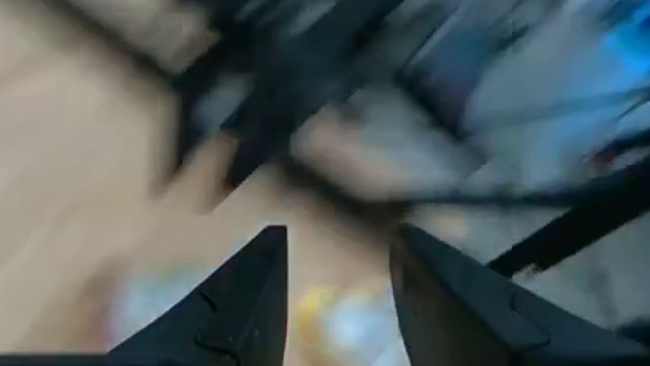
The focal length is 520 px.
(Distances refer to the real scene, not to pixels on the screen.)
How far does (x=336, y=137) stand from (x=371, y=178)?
7.7 cm

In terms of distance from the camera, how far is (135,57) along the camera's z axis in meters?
0.60

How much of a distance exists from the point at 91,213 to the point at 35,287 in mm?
86

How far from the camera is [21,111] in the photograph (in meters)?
0.48

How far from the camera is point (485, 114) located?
87.0 centimetres

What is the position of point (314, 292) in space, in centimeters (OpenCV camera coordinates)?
(-1.2, 11.8, 56.7)

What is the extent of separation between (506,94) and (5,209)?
2.814ft

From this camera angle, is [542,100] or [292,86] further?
[542,100]

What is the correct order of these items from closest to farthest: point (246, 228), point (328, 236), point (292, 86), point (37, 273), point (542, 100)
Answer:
point (292, 86), point (37, 273), point (246, 228), point (328, 236), point (542, 100)

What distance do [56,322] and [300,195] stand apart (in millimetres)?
320

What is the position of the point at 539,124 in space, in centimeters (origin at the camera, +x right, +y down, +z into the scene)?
(41.2, -11.5, 101.4)

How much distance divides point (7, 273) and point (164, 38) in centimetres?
36.3

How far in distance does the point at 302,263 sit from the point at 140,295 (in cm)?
19.1

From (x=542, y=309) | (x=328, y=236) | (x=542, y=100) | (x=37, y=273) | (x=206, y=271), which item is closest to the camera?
(x=542, y=309)

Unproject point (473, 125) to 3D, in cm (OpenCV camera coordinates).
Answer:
(24.1, -9.5, 85.5)

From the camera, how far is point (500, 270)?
0.67m

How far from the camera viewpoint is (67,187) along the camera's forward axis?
1.516ft

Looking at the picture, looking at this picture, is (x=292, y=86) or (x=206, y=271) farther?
(x=206, y=271)

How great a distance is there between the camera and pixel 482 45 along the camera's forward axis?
106.4 centimetres

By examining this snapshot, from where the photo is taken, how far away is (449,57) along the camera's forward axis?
0.92m

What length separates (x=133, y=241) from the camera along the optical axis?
474 mm

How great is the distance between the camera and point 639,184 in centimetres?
54.5

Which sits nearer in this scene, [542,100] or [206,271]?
[206,271]
